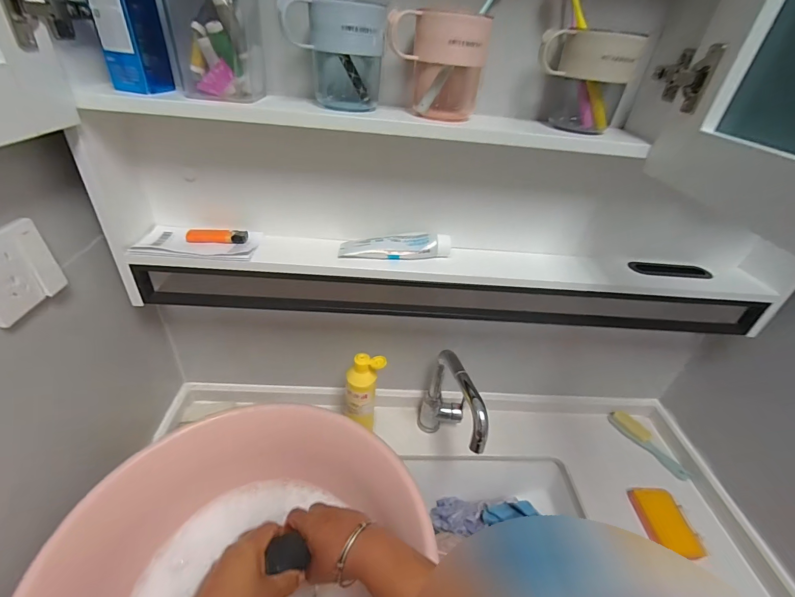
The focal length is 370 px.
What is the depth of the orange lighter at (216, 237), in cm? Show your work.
Edge pixels: (185, 236), (248, 237)
Real span parallel to the image plane ≈ 9.1 cm
Span in pixels = √((248 - 185)² + (237 - 236)²) = 63 px
Distance = focal length · real span / span in pixels = 370 · 9.1 / 63 = 53.4 cm
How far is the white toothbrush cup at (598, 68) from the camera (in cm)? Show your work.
Edge pixels: (539, 51), (645, 50)
Real span parallel to the image plane ≈ 12.6 cm
Span in pixels = √((645 - 539)² + (51 - 50)²) = 106 px
Distance = focal length · real span / span in pixels = 370 · 12.6 / 106 = 44.0 cm
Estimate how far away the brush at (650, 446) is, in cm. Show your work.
Edge pixels: (610, 413), (689, 477)
Real span parallel to the image plane ≈ 21.2 cm
Span in pixels = √((689 - 610)² + (477 - 413)²) = 102 px
Distance = focal length · real span / span in pixels = 370 · 21.2 / 102 = 76.9 cm
